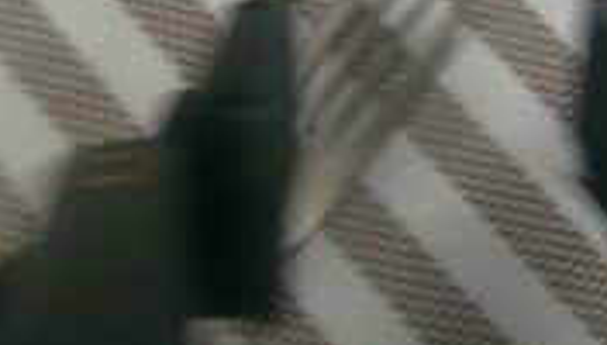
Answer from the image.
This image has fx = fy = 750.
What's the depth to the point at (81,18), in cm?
14 cm.
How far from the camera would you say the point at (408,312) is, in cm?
13 cm.
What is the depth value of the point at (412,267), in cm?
13 cm.
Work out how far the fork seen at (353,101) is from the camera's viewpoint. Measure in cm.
14 cm.
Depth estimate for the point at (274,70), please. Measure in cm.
9 cm.
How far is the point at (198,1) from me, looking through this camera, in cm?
14 cm.
